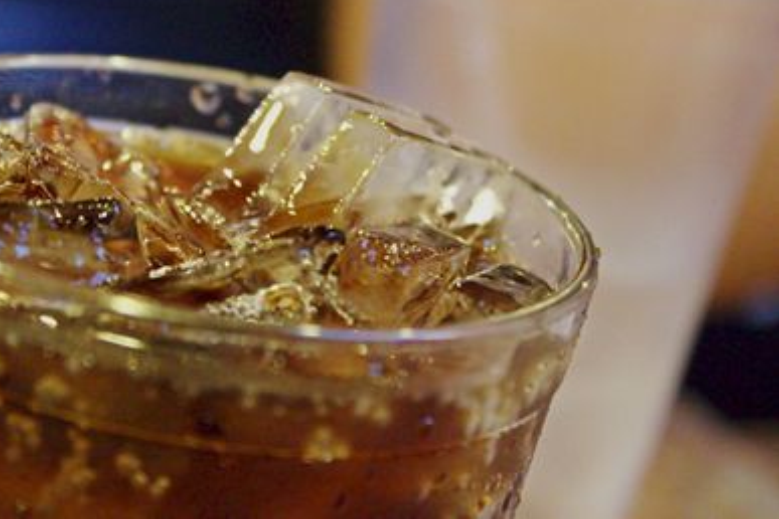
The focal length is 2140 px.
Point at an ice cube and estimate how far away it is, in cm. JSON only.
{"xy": [306, 149], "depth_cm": 25.6}
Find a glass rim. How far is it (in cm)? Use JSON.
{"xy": [149, 306], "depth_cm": 19.6}
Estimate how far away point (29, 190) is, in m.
0.232
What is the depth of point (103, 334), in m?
0.198
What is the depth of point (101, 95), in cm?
27.6
